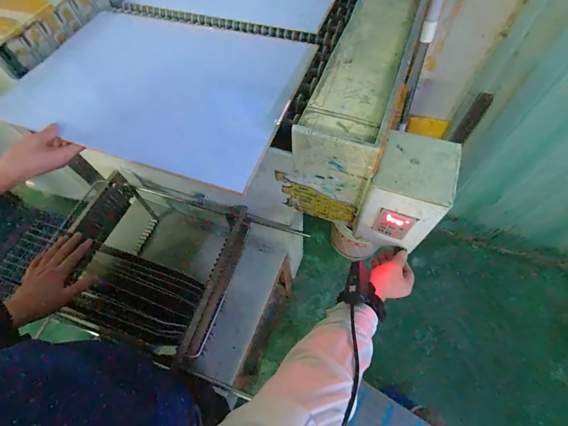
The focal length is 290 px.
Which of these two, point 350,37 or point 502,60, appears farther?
point 502,60

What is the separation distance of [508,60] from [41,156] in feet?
3.703

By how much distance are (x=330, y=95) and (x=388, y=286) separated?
34.9 centimetres

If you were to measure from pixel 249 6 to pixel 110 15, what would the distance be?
39.6 centimetres

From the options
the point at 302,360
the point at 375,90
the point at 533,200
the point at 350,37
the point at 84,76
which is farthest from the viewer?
the point at 533,200

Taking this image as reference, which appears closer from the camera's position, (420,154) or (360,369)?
(360,369)

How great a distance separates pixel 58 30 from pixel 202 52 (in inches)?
14.38

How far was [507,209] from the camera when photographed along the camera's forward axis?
1.306 metres

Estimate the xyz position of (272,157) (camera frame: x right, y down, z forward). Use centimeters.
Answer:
(-2.2, -10.5, 55.0)

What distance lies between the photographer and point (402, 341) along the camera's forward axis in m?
1.327

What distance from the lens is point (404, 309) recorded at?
1.482 m

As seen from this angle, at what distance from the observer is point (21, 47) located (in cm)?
70.9

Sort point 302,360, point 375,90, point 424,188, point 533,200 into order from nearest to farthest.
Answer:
point 302,360
point 424,188
point 375,90
point 533,200

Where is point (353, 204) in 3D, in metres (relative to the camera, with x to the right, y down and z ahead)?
(0.137, -0.017, 0.580)

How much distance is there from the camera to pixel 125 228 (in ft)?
3.650

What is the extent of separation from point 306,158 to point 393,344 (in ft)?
3.866

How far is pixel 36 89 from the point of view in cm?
68.8

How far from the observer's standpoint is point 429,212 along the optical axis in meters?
0.477

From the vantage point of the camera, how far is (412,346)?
4.199 ft

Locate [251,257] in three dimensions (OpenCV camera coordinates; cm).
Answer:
(-10.8, 14.6, 96.9)

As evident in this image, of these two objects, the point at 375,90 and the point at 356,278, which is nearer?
the point at 356,278

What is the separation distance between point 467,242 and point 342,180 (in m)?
1.271

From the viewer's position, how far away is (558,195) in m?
1.169
